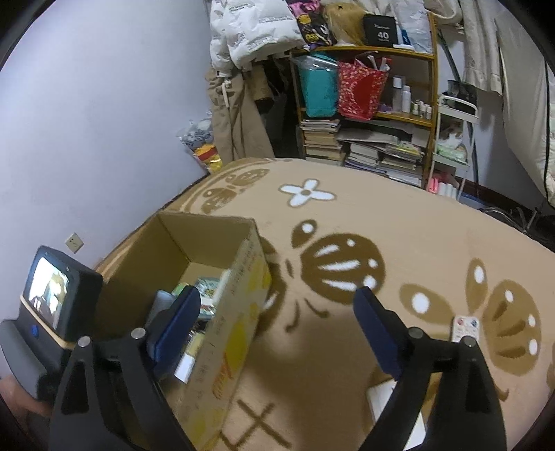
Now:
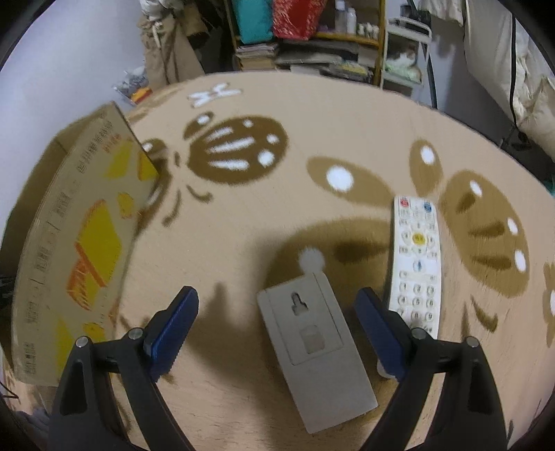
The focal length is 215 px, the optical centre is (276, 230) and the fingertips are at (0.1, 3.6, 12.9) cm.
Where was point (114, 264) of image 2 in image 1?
[240, 361]
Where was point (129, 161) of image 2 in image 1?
[258, 274]
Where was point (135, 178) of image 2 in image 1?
[260, 288]
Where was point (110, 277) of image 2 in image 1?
[236, 371]
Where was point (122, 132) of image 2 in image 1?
[257, 249]
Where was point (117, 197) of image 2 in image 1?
[249, 307]
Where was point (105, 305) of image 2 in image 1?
[229, 392]
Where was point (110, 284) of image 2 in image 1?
[235, 376]
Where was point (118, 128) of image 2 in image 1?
[255, 246]
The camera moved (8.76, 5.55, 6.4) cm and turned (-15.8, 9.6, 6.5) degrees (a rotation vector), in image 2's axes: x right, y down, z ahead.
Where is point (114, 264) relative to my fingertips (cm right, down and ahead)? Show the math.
In image 1: (240, 361)
Lens distortion: too large to triangulate
Depth ≈ 15.3 cm
Right of the camera ≈ -14.7 cm
Down from the camera ≈ 3.1 cm
From the fingertips = (right, down, depth) - fingertips = (-14.7, 3.1, 15.3) - (0.1, 3.6, 12.9) = (-14.8, -0.5, 2.4) cm
Is that point where the fingertips would close? no
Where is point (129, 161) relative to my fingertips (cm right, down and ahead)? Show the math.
In image 1: (258, 274)
Lens distortion: too large to triangulate
Depth ≈ 16.4 cm
Right of the camera ≈ -14.2 cm
Down from the camera ≈ -6.7 cm
From the fingertips = (right, down, depth) - fingertips = (-14.2, -6.7, 16.4) - (0.1, 3.6, 12.9) = (-14.3, -10.3, 3.5) cm
Is that point where the fingertips would close? no
